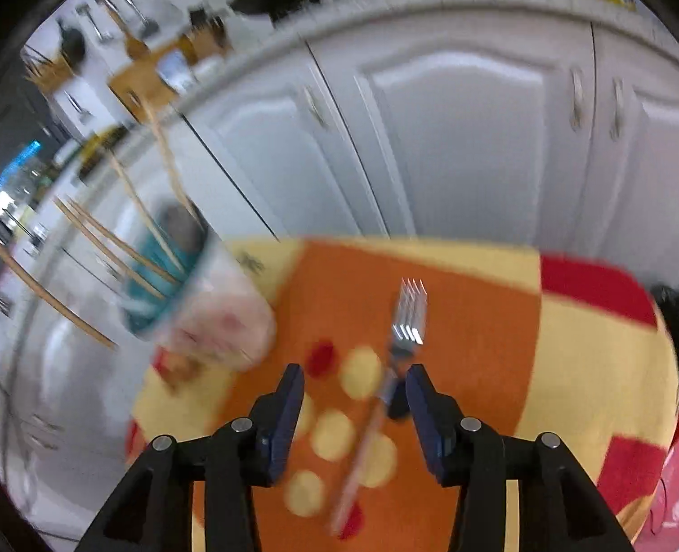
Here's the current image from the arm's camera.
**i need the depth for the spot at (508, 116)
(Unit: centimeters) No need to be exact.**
32 centimeters

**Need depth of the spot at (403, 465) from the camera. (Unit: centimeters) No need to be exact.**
16 centimeters

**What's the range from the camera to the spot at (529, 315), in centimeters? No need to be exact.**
18 centimeters

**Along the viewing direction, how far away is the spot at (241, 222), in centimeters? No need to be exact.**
86 centimeters

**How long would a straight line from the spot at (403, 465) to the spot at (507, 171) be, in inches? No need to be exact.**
19 inches

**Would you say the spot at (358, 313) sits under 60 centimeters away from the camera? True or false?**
True

